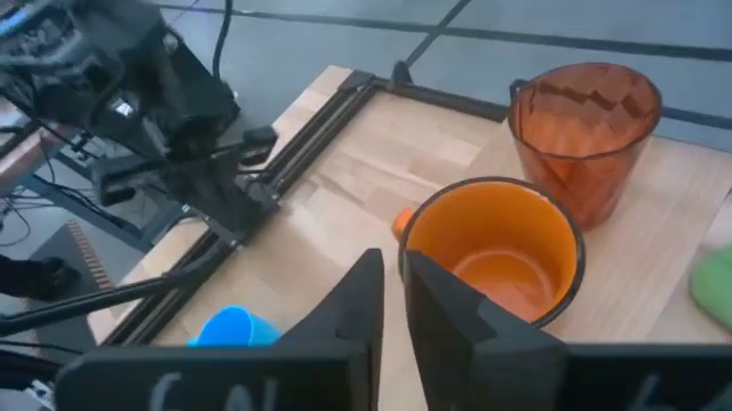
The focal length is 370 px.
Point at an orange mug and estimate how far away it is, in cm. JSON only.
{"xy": [494, 230], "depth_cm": 29.2}
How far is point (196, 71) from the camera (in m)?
0.359
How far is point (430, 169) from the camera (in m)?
0.607
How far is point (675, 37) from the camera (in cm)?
166.4
